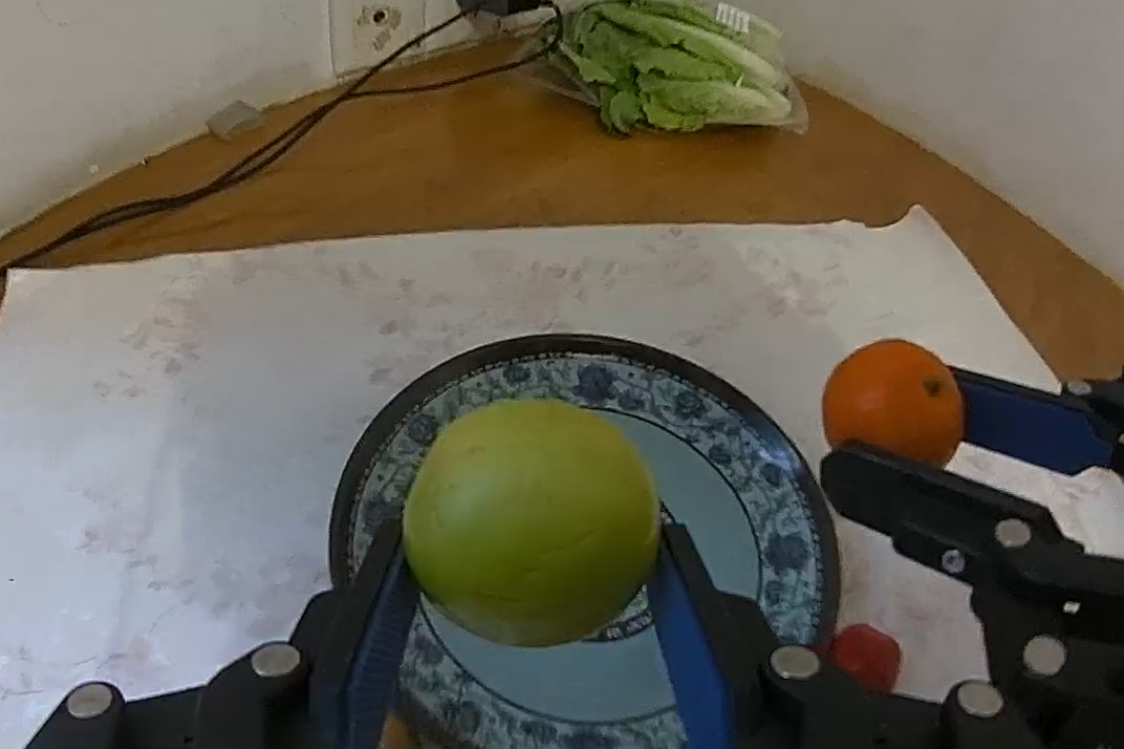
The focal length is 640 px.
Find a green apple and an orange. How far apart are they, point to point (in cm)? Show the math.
Green apple: pixel (534, 506), depth ≈ 9.8 cm
Orange: pixel (889, 397), depth ≈ 12.0 cm
Offset in the image plane ≈ 7.7 cm
Depth offset = 12.0 − 9.8 = 2.2 cm
Straight-line distance = √(offset in the image plane² + depth offset²) = √(7.7² + 2.2²) = 8.0 cm
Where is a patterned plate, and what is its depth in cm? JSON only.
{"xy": [581, 719], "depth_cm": 17.3}
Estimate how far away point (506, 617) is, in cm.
10.0
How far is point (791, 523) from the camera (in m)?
0.220
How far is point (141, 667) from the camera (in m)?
0.170
